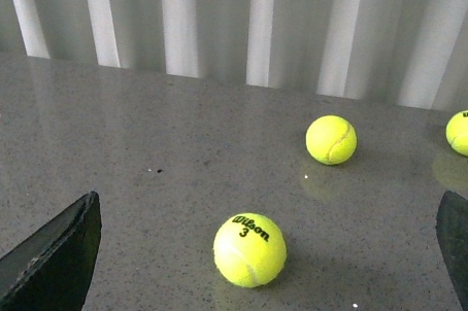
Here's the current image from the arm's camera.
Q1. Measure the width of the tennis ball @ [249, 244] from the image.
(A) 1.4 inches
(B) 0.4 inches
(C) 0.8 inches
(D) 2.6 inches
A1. (D) 2.6 inches

